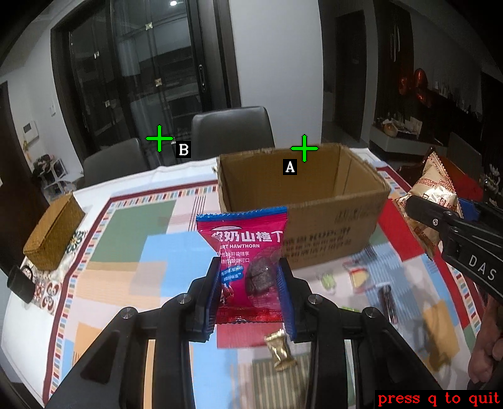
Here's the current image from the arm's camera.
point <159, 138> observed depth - 138.1 cm
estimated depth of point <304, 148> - 31.1 cm
